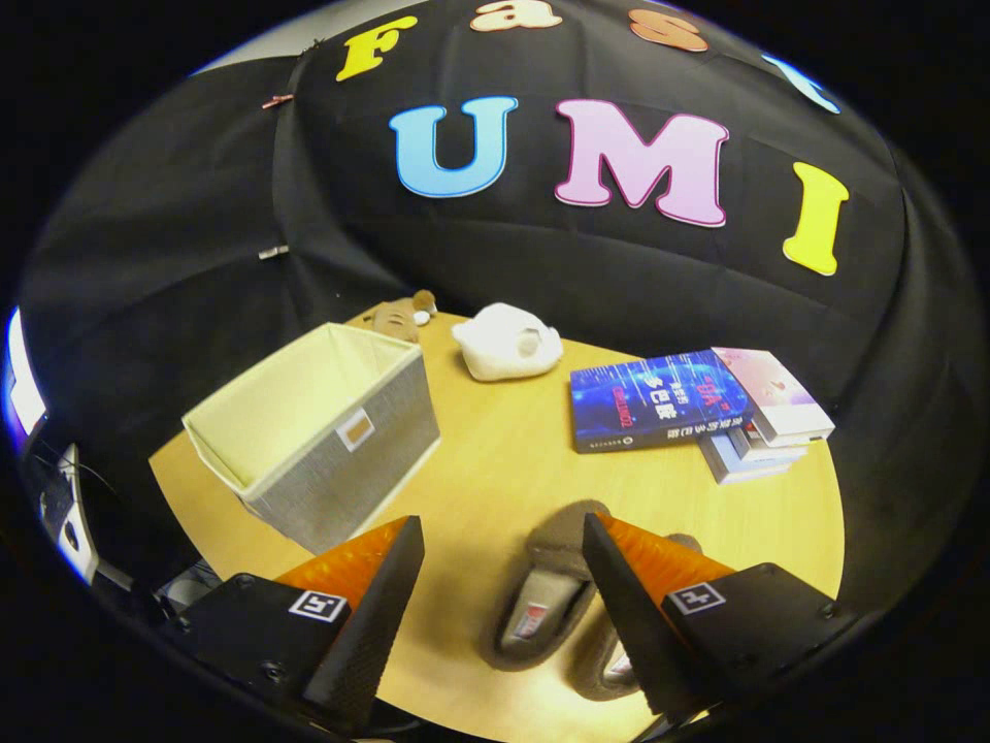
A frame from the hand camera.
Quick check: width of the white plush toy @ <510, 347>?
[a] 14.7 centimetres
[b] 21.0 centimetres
[a] 14.7 centimetres
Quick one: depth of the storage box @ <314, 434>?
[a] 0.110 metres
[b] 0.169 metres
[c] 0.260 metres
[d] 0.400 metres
[c] 0.260 metres
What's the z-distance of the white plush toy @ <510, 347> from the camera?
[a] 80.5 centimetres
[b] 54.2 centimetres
[b] 54.2 centimetres
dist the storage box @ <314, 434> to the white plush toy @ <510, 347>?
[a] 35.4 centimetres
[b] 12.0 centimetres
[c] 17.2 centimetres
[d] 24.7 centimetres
[a] 35.4 centimetres
